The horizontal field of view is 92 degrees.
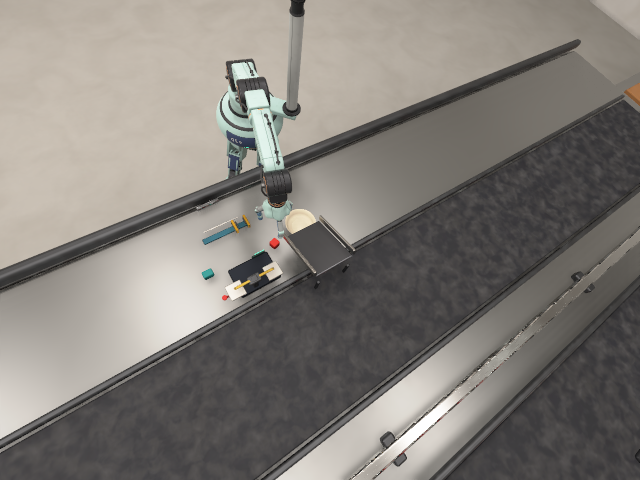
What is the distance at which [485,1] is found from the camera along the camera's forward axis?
160.50 inches

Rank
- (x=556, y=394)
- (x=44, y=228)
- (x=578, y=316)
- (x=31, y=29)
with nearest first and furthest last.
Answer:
(x=556, y=394)
(x=578, y=316)
(x=44, y=228)
(x=31, y=29)

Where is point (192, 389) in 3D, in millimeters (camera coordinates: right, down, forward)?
(-432, 506, 1041)

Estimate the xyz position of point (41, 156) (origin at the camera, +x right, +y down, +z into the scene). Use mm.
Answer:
(-2044, -613, 2257)

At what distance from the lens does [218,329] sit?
3.711 feet

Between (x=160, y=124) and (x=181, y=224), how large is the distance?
1.66m

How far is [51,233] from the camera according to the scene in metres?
2.05

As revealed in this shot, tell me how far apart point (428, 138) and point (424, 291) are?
36.17 inches

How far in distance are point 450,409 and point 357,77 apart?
3.01 metres

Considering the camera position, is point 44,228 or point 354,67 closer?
point 44,228

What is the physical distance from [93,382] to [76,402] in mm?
87

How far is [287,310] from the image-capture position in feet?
3.92

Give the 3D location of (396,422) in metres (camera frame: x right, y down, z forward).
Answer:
(0.283, 0.675, 1.138)

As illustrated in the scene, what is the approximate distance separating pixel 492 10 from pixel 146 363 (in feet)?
17.52

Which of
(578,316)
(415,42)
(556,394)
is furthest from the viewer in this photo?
(415,42)

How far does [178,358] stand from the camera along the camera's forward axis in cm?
107.2

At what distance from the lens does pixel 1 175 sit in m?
2.16

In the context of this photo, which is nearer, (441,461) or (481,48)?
(441,461)

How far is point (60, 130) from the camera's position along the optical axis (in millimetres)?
2366

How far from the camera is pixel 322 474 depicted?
3.416 ft

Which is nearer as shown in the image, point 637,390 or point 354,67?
point 637,390

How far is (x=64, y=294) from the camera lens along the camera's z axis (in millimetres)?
1142

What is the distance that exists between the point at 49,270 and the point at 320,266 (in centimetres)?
103.6
